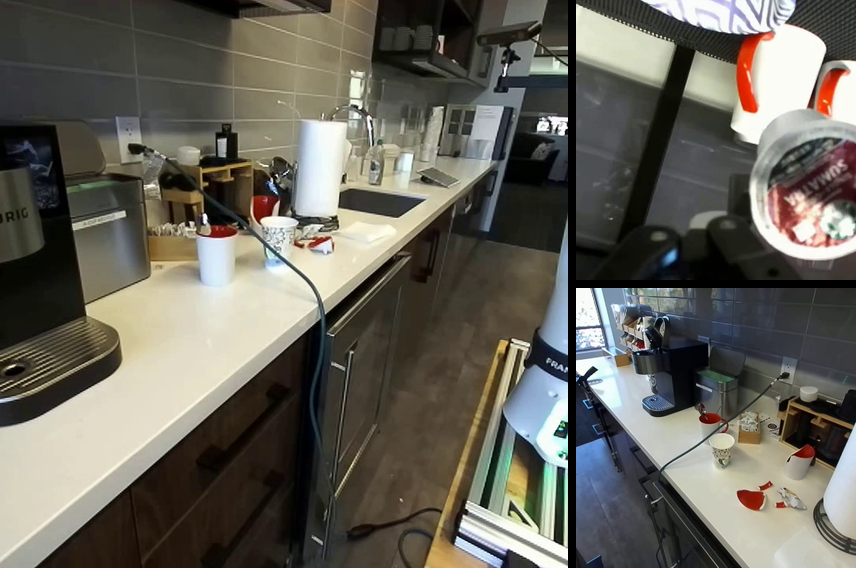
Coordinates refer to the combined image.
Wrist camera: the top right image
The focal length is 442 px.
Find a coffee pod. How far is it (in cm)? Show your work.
Location: (824, 191)
Edge pixels: (800, 258), (844, 122)
Apparent size = sqrt((844 - 800)^2 + (258 - 122)^2) = 143 px
Real size ≈ 4.7 cm
Distance = focal length * real size / apparent size = 442 * 4.7 / 143 = 14.5 cm
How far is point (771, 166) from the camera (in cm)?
14.2
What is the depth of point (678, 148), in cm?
58.5
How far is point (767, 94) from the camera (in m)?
0.433
